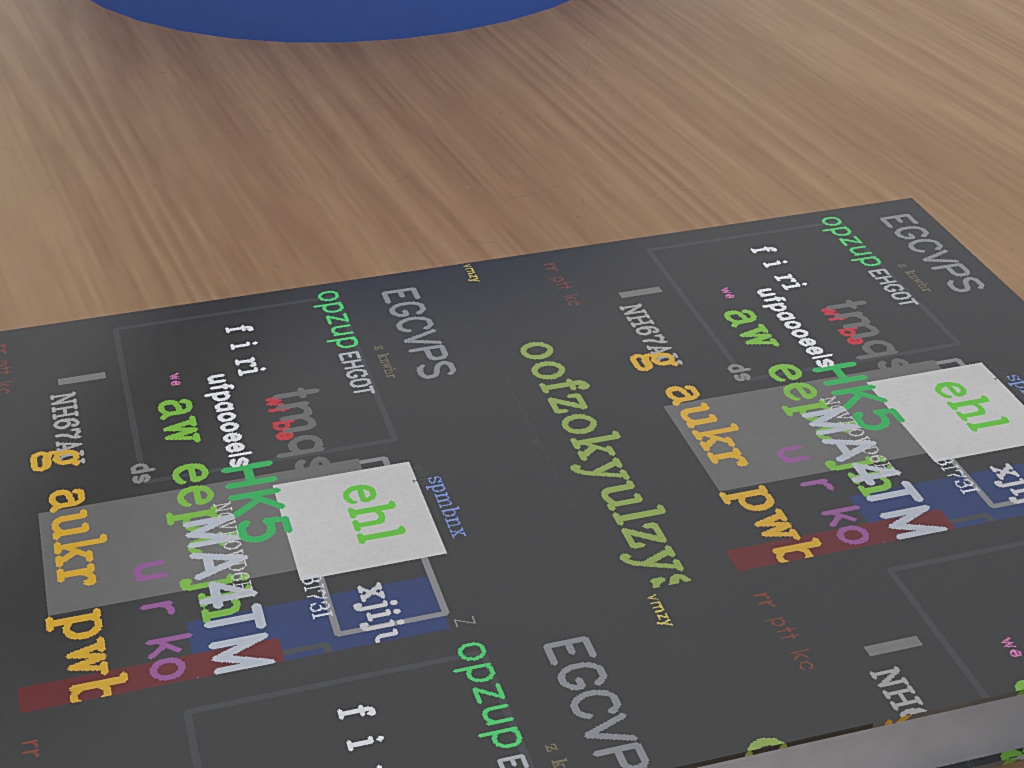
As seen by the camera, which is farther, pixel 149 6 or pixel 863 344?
pixel 149 6

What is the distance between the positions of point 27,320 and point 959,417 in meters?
0.19

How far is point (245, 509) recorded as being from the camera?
283 mm

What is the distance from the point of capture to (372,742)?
0.779 ft

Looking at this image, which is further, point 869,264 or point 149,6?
point 149,6

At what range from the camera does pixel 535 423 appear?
303mm

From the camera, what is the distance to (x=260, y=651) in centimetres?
25.3

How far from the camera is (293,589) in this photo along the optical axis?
0.870ft

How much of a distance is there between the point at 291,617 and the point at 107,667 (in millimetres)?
28

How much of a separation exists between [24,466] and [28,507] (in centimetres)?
1.2

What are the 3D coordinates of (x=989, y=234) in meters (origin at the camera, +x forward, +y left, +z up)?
(0.394, -0.110, 0.035)

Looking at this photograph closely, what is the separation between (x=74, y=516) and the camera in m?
0.28

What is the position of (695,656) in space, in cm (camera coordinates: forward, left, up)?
(25.2, -2.7, -4.0)

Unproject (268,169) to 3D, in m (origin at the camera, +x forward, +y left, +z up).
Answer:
(0.425, 0.061, 0.054)

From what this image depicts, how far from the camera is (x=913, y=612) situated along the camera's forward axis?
260mm

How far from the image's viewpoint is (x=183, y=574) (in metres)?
0.27

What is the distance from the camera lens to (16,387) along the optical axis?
1.031 ft

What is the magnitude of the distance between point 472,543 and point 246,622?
0.128ft

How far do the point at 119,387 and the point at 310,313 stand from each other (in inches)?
1.65

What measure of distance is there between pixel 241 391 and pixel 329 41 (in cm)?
20.9

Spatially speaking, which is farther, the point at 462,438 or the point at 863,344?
the point at 863,344

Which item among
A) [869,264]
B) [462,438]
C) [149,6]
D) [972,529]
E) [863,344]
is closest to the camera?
[972,529]

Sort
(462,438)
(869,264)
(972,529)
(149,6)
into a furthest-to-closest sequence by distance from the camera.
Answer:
(149,6)
(869,264)
(462,438)
(972,529)
